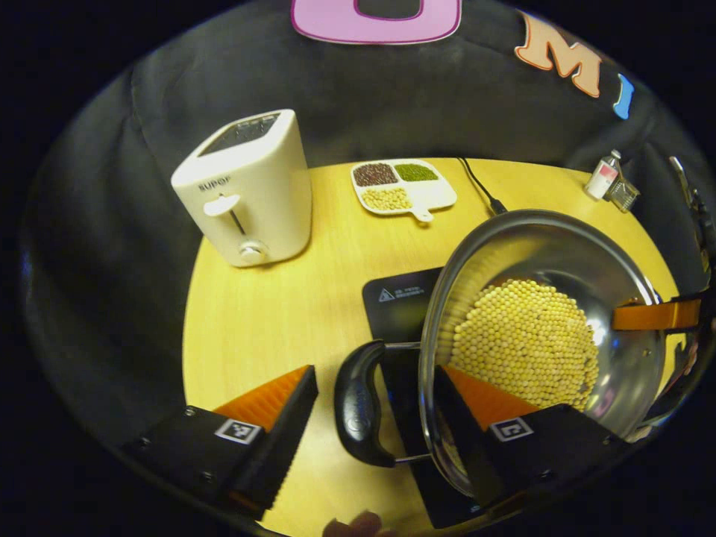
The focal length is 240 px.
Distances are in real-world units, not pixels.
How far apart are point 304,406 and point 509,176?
0.552 metres

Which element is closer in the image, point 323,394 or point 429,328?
point 429,328

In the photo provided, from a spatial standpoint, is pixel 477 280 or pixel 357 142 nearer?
pixel 477 280

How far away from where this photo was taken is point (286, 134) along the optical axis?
187mm

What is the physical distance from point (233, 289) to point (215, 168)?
16.2cm

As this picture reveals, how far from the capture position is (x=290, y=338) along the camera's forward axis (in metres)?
0.221

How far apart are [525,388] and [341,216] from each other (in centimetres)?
30.8

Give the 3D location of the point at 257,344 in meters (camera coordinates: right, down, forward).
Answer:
(-0.103, 0.087, 0.216)

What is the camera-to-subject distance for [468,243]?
0.140 m

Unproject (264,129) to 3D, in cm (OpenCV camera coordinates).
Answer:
(-13.0, -21.4, 25.5)

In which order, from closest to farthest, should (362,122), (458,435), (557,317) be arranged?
(458,435) → (557,317) → (362,122)

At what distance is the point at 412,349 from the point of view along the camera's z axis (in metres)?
0.171

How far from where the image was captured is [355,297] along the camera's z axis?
0.248 metres

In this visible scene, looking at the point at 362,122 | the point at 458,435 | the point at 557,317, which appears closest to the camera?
the point at 458,435

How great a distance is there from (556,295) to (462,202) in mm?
230

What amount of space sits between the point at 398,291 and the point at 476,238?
0.086 m

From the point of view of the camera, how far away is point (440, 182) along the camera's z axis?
0.355m

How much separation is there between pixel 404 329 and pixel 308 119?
37.3 cm

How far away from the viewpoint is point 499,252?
0.164m

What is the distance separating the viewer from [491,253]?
0.525 feet

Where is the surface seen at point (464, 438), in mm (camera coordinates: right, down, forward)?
(47, 89, 75)

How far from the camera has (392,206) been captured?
0.316 m
